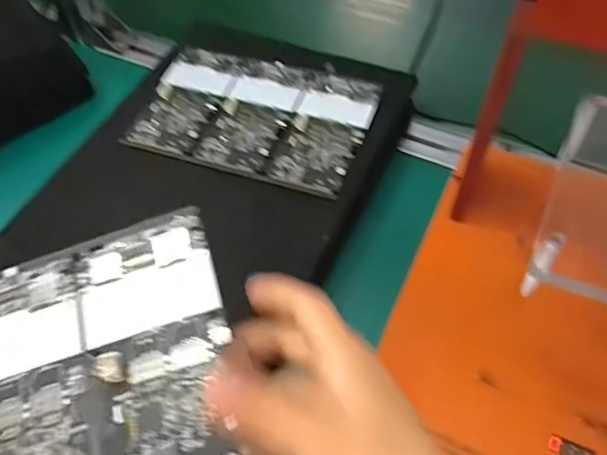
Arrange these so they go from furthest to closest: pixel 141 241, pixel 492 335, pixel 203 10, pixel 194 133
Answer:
pixel 203 10 → pixel 194 133 → pixel 492 335 → pixel 141 241

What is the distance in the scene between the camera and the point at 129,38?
646mm

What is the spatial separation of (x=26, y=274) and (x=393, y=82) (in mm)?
376

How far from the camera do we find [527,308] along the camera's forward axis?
359 mm

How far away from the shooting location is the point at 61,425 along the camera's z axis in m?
0.24

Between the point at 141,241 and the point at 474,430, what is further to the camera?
the point at 474,430

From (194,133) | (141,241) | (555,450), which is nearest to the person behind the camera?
(141,241)

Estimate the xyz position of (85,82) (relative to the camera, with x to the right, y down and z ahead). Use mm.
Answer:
(-239, -159, 589)

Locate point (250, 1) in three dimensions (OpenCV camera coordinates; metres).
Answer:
(-0.100, -0.421, 1.019)

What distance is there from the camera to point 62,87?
58.3cm

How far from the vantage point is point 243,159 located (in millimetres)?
477

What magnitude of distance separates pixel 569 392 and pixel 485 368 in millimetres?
47

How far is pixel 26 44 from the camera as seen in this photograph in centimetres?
57.2

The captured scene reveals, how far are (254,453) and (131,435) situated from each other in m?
0.06

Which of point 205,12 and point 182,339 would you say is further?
point 205,12

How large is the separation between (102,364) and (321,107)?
32.9 centimetres

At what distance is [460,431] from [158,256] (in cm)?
19.8

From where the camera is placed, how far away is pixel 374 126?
49.1cm

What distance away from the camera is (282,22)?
1082 millimetres

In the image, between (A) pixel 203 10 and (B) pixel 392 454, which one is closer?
(B) pixel 392 454

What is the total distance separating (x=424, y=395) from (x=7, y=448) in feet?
0.74

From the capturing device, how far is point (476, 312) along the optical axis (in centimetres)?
36.1

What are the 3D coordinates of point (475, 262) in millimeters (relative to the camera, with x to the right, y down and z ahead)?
(116, 23, 380)
